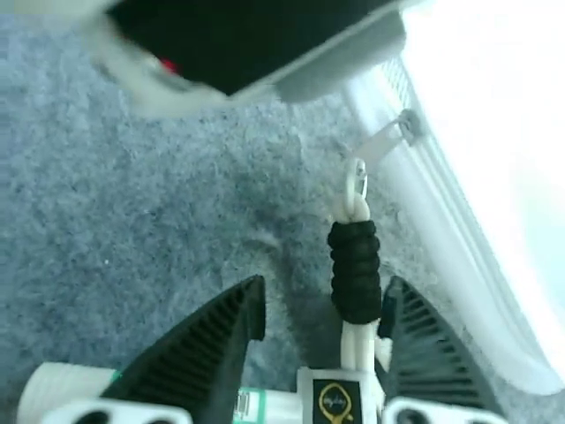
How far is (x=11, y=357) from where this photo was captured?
12.8 centimetres

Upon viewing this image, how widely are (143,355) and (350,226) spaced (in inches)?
2.84

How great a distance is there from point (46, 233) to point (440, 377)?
0.440 feet

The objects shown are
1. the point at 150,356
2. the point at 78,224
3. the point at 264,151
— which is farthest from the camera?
the point at 264,151

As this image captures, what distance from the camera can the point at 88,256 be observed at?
142 millimetres

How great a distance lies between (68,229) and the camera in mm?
143

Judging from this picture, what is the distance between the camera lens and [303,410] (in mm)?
124

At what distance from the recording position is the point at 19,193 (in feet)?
0.472

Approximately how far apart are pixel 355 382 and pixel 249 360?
0.038 meters

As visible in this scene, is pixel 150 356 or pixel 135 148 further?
pixel 135 148

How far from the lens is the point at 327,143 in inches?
6.81

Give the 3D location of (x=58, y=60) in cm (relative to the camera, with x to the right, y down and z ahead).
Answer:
(-9.5, -6.2, 16.2)

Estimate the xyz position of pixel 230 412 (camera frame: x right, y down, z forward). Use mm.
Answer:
(-15, 49, 98)

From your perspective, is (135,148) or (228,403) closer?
(228,403)

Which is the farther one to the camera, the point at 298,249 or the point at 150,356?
the point at 298,249

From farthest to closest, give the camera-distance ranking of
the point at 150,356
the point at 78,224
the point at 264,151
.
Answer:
the point at 264,151 → the point at 78,224 → the point at 150,356

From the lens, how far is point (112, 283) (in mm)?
140

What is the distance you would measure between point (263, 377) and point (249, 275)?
0.036 m

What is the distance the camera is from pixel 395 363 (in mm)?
88

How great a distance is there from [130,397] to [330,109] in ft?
0.454

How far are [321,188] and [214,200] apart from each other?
44mm

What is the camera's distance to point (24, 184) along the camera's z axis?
0.145 m

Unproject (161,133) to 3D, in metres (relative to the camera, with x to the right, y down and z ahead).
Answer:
(-0.053, -0.032, 0.161)
